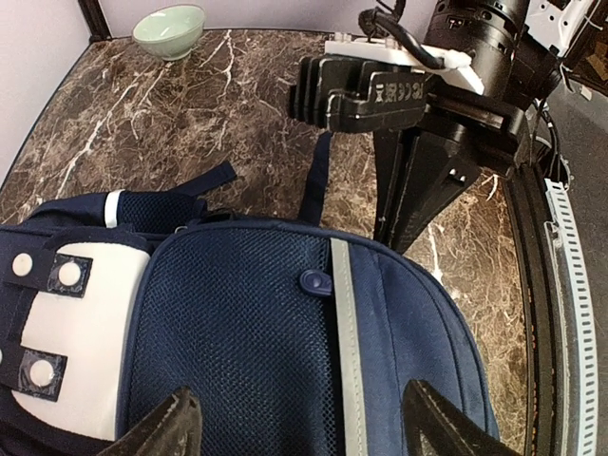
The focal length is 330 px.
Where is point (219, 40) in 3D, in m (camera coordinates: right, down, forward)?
(-0.127, -0.317, 0.475)

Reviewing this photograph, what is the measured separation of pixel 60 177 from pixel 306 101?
0.409m

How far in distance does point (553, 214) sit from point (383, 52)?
0.403 metres

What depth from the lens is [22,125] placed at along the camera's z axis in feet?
1.295

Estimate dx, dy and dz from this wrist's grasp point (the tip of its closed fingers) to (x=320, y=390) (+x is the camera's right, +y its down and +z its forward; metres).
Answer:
(0.008, 0.017, 0.038)

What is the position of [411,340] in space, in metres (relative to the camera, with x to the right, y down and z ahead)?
(0.057, 0.055, 0.148)

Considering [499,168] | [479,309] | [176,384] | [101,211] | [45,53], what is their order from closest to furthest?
[176,384]
[499,168]
[101,211]
[479,309]
[45,53]

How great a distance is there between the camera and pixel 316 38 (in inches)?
18.87

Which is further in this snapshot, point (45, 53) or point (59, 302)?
point (45, 53)

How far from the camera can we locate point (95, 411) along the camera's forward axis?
0.111m

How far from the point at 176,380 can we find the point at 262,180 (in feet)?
0.845

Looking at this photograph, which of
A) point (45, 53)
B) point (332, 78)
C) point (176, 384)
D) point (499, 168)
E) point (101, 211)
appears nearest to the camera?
point (332, 78)

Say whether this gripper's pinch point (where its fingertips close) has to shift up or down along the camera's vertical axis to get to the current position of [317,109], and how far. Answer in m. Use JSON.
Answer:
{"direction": "up", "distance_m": 0.092}

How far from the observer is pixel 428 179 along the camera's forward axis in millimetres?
155

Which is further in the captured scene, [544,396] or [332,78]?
[544,396]

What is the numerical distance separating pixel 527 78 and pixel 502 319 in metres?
0.301

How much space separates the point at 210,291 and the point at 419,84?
13.1cm

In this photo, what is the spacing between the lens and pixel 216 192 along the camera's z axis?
34.6cm

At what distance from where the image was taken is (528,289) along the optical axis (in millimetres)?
306

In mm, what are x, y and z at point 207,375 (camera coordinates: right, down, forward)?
(-39, 65, 130)

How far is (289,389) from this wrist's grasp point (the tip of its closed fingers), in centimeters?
4.2

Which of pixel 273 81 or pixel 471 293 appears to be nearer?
pixel 471 293

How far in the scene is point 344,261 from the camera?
168 mm

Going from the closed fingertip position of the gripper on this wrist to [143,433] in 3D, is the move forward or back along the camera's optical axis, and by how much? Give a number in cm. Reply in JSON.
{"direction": "back", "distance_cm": 3.1}

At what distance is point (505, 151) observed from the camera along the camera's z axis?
138mm

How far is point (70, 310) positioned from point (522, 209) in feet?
1.509

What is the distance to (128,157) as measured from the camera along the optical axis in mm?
367
